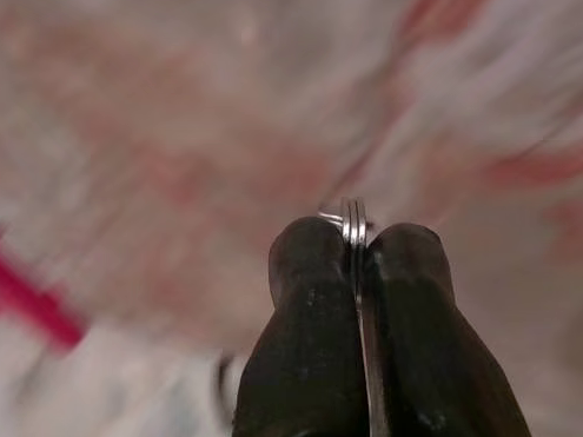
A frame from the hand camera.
The spot at (489,25) lies at roughly 0.19 m from the camera.
The picture puts the spot at (161,181) at a depth of 0.37 m.
The difference in camera distance, the spot at (180,385) minus the spot at (73,80), is 0.54 m.
